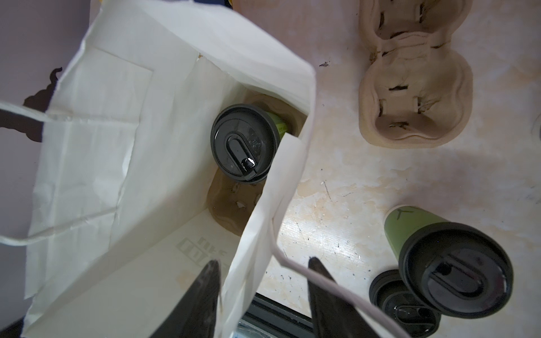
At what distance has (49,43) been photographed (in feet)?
1.401

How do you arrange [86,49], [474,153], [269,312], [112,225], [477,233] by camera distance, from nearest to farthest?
[86,49], [112,225], [477,233], [474,153], [269,312]

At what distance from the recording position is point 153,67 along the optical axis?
5.22 inches

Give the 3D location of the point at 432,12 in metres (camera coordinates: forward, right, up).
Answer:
(0.230, 0.207, 0.168)

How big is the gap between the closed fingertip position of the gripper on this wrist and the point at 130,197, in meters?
0.135

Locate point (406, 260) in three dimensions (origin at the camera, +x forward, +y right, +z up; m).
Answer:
(0.202, 0.153, -0.100)

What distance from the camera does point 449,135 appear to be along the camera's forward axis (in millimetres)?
209

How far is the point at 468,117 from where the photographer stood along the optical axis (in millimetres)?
205

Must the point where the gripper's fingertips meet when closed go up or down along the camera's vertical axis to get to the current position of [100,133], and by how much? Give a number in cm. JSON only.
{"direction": "up", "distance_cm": 6.7}

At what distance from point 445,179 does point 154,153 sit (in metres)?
0.378

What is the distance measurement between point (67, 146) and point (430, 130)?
1.100ft

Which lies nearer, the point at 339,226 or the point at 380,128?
the point at 380,128

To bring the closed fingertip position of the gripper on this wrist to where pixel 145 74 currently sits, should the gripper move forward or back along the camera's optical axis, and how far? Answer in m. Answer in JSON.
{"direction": "forward", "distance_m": 0.036}

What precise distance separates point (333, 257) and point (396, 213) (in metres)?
0.125

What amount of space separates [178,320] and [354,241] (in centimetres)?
32.2

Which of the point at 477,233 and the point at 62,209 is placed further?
the point at 477,233

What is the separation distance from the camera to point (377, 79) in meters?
0.238

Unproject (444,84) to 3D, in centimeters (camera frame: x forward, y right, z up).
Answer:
(21.8, 21.0, 8.1)

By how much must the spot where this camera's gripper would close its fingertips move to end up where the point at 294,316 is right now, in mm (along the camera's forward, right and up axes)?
(262, 61, -225)

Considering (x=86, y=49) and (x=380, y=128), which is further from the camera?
(x=380, y=128)

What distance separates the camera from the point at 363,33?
0.778 ft

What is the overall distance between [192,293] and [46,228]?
112 mm

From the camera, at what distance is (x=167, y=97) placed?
15.7 centimetres

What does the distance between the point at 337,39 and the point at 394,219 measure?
10.37 inches

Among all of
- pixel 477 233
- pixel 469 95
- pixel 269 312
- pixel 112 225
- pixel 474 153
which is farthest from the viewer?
pixel 269 312

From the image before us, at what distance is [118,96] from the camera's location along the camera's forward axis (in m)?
0.122

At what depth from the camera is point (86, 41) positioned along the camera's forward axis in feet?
0.312
